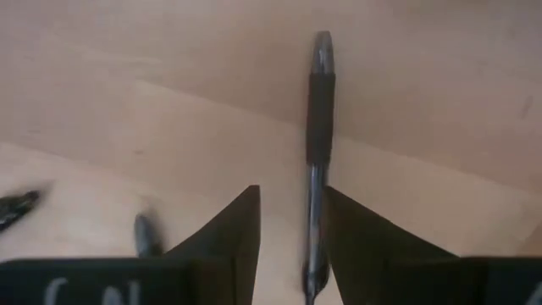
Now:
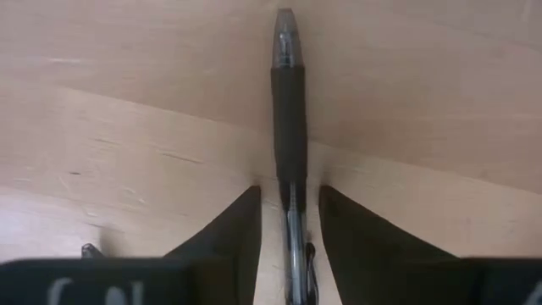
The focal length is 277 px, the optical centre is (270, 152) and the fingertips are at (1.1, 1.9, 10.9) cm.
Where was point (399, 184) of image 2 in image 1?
[401, 174]
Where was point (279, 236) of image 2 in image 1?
[301, 211]
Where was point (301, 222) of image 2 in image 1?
[321, 200]
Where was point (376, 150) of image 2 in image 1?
[385, 145]
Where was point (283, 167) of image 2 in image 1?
[311, 153]
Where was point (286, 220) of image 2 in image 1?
[309, 197]
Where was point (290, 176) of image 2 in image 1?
[318, 160]
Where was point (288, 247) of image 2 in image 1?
[308, 222]
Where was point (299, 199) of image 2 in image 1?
[323, 179]
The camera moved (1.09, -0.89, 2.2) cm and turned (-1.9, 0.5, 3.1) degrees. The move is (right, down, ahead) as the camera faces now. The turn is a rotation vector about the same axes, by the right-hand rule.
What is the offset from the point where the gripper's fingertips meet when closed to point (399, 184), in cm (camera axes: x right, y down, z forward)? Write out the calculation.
Same point in image 1: (401, 174)
Lens distortion: small
Corrected for the turn = (401, 174) rotated by (1.9, -0.5, -3.1) degrees = (399, 158)
Disparity in y = 158 - 184 = -26 px
Pixels from centre = 158 - 152 = 6 px
Depth = (focal length * move down - pixels from centre * move ahead) / disparity = (277 * (-0.89) - 6 * 2.2) / (-26) = (-246.53 - 13.2) / (-26) = -259.73 / (-26) = 10.0 cm
Right of the camera = (x - centre x) * depth / focal length = (399 - 270) * 10.0 / 277 = 4.7 cm
Down from the camera = (y - centre y) * depth / focal length = (184 - 152) * 10.0 / 277 = 1.2 cm
Offset = (right, down, depth) - fingertips = (4.7, 1.2, 10.0) - (1.1, 1.9, 10.9) = (3.6, -0.7, -0.9) cm
Is that point where the fingertips would close? maybe
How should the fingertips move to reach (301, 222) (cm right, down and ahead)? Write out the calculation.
Same point in image 1: (321, 200)
Lens distortion: small
Corrected for the turn = (321, 200) rotated by (1.9, -0.5, -3.1) degrees = (321, 188)
Disparity in y = 188 - 222 = -34 px
Pixels from centre = 188 - 152 = 36 px
Depth = (focal length * move down - pixels from centre * move ahead) / disparity = (277 * (-0.89) - 36 * 2.2) / (-34) = (-246.53 - 79.2) / (-34) = -325.73 / (-34) = 9.6 cm
Right of the camera = (x - centre x) * depth / focal length = (301 - 270) * 9.6 / 277 = 1.1 cm
Down from the camera = (y - centre y) * depth / focal length = (222 - 152) * 9.6 / 277 = 2.4 cm
Offset = (right, down, depth) - fingertips = (1.1, 2.4, 9.6) - (1.1, 1.9, 10.9) = (0.0, 0.5, -1.3) cm
Is that point where the fingertips would close? yes
